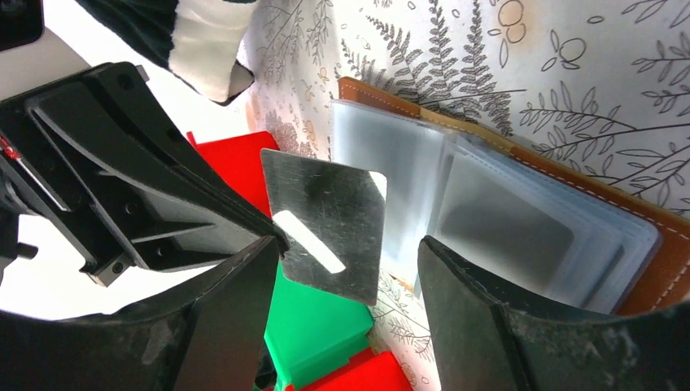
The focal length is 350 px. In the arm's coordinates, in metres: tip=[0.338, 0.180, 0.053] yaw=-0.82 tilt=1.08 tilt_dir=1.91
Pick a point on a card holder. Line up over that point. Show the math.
Card holder: at (660, 289)
Going straight down, the gripper lands at: (362, 237)
Offset right in the picture ≈ 0.088 m
Offset up in the picture ≈ 0.022 m (measured parallel to the ground, though from here the point appears below the landing spot)
Picture right, in the arm's axes = (cos(yaw), sin(yaw)) = (cos(-0.82), sin(-0.82)) = (0.682, -0.731)
Picture up, in the arm's axes = (-sin(yaw), cos(yaw)) = (0.731, 0.682)
Move = offset right × picture right + offset up × picture up = 0.088 × (0.682, -0.731) + 0.022 × (0.731, 0.682) = (0.076, -0.049) m
Goal = tip + move = (0.338, 0.180) + (0.076, -0.049) = (0.414, 0.131) m
Length of the move = √(0.076² + (-0.049)²) = 0.090 m
Lined up before the move (within 0.02 m)? 0.090 ≥ 0.02, so no
